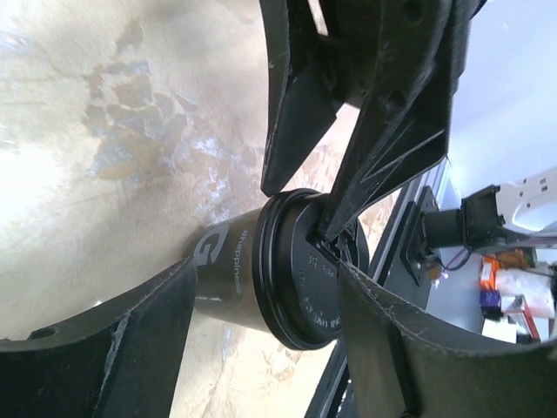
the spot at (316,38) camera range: 170 millimetres.
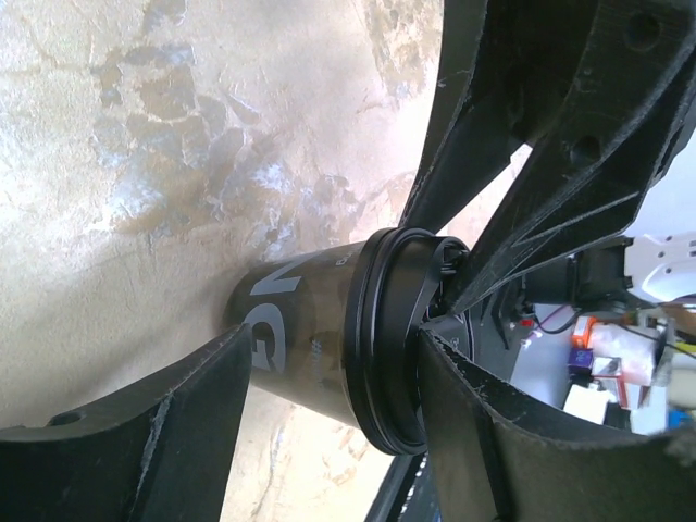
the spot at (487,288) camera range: 170 millimetres.
